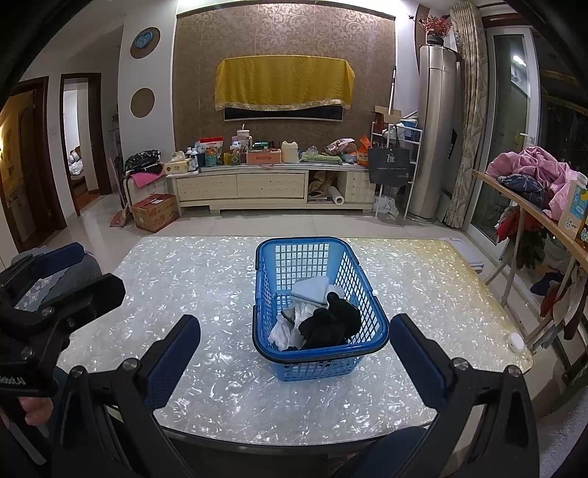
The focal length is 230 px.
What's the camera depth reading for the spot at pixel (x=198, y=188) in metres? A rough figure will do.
About 1.7 meters.
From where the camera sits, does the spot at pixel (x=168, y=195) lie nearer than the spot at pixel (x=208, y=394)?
No
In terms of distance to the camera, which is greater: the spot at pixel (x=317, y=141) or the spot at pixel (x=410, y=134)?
The spot at pixel (x=317, y=141) is deeper.
